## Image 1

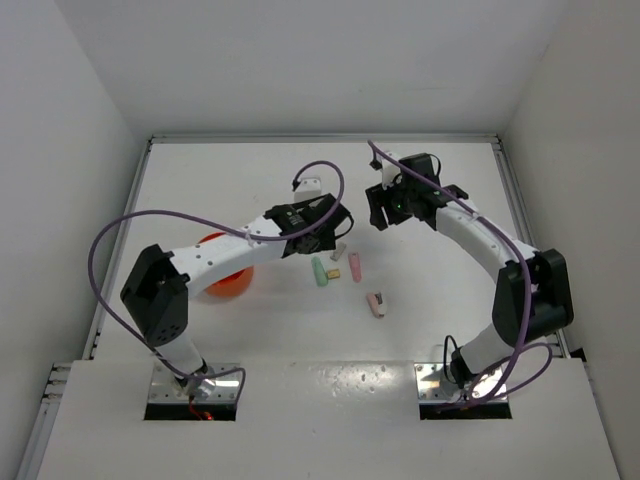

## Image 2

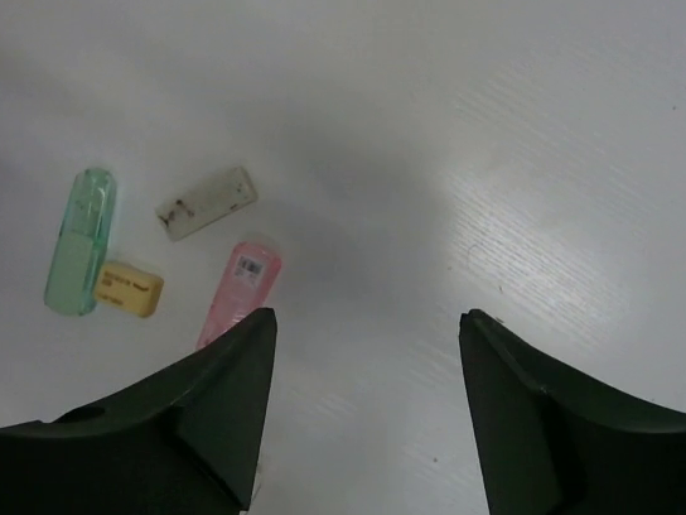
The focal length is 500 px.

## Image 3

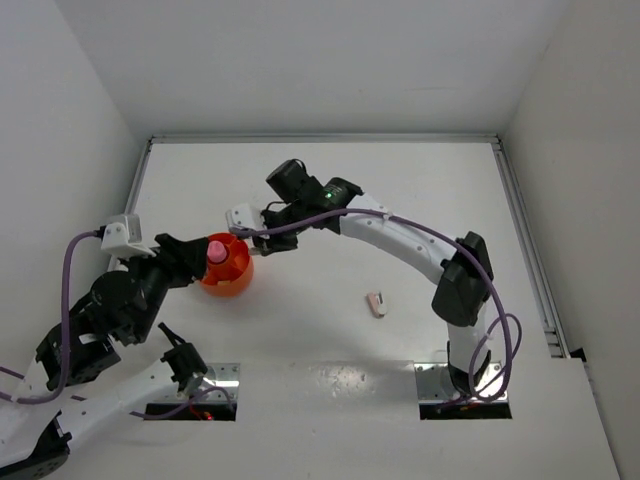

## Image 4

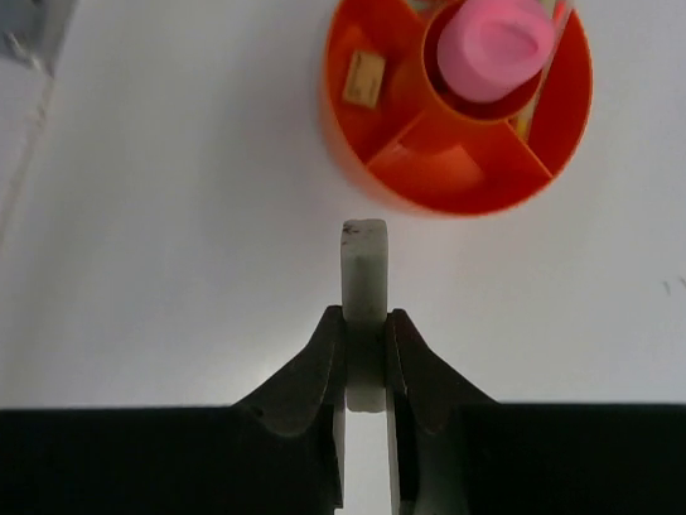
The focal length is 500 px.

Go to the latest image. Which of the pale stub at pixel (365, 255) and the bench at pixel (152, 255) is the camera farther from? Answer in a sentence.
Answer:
Seen from the camera, of the pale stub at pixel (365, 255) and the bench at pixel (152, 255) the further one is the bench.
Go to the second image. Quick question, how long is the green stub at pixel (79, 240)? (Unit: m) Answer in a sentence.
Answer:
The maximum extent of the green stub at pixel (79, 240) is roughly 0.086 m.
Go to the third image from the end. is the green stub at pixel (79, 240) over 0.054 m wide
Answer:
No
